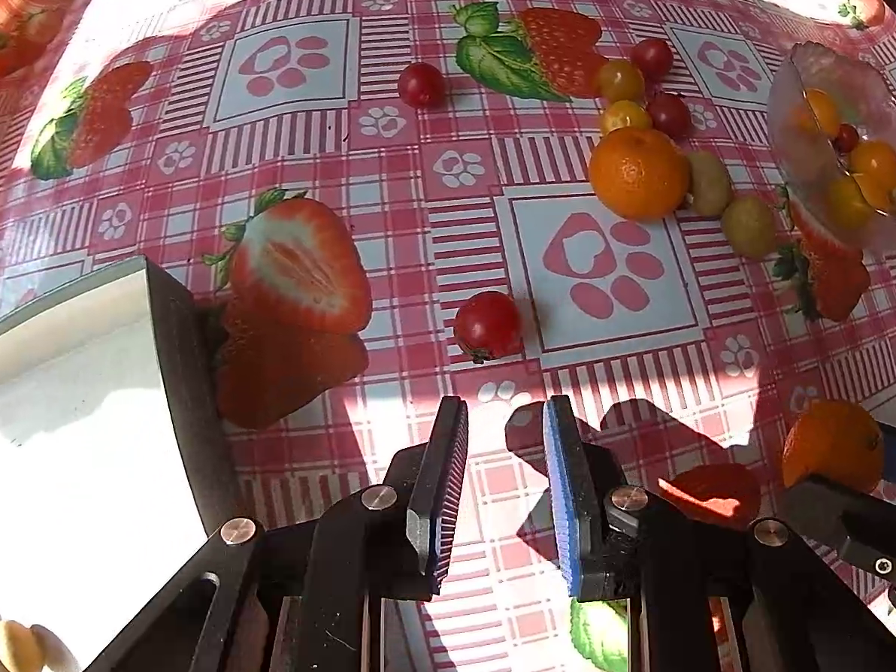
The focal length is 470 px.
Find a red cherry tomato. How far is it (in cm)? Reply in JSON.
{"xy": [485, 322], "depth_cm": 14.1}
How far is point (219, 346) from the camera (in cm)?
13.9
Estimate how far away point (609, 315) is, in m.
0.166
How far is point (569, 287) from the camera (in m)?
0.168
